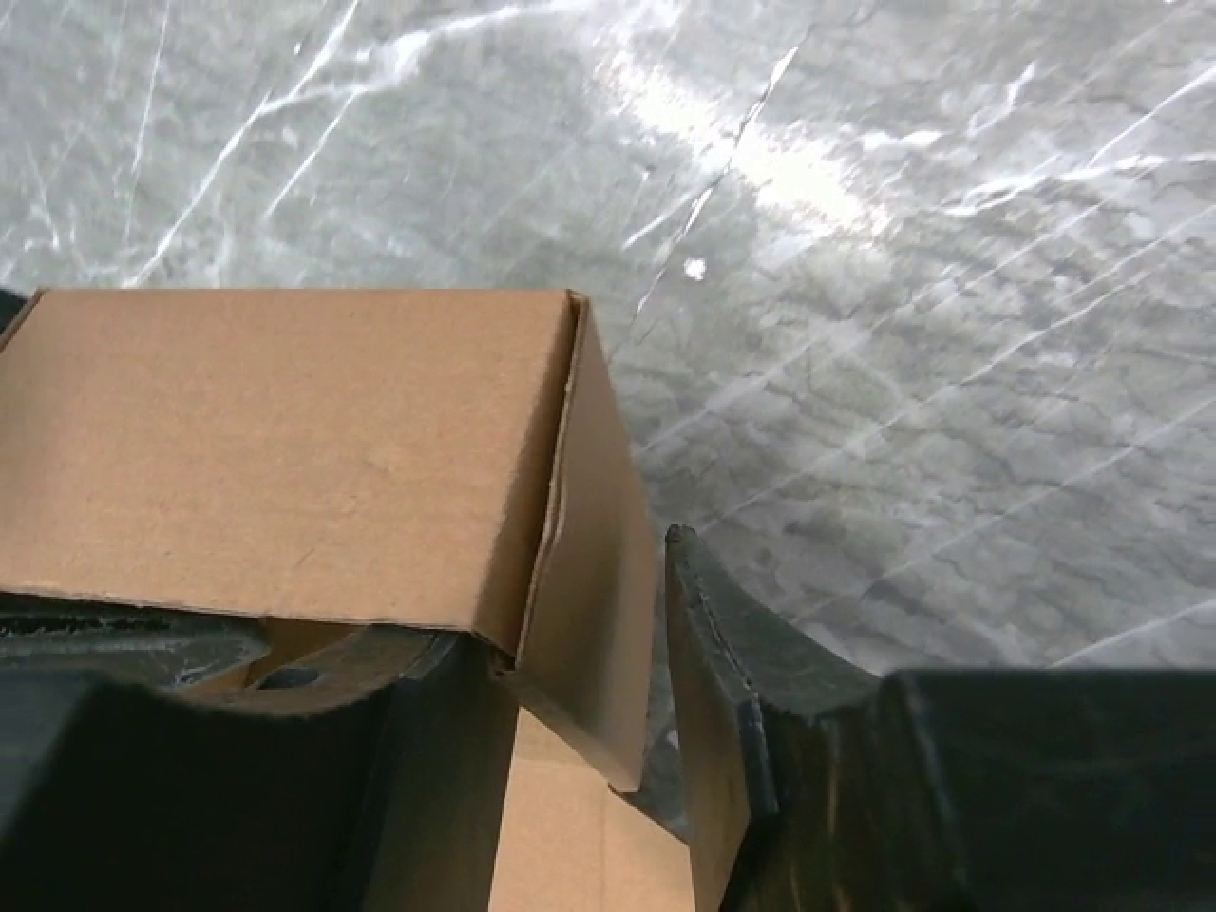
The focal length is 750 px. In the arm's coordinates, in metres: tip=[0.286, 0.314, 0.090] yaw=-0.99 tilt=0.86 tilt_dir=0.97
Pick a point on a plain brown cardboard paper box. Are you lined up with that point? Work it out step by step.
Plain brown cardboard paper box: at (356, 456)
Going straight down, the gripper lands at: (595, 544)
Gap right in the picture ≈ -0.017 m
Gap up in the picture ≈ 0.021 m
Picture right, in the arm's axes = (cos(yaw), sin(yaw)) = (cos(-0.99), sin(-0.99)) = (0.549, -0.836)
Picture up, in the arm's axes = (-sin(yaw), cos(yaw)) = (0.836, 0.549)
Move = gap right × picture right + gap up × picture up = -0.017 × (0.549, -0.836) + 0.021 × (0.836, 0.549) = (0.008, 0.026) m
Goal = tip + move = (0.286, 0.314) + (0.008, 0.026) = (0.294, 0.340) m
Distance to move = √(0.008² + 0.026²) = 0.027 m
Lined up (within 0.02 m)? 0.027 ≥ 0.02, so no
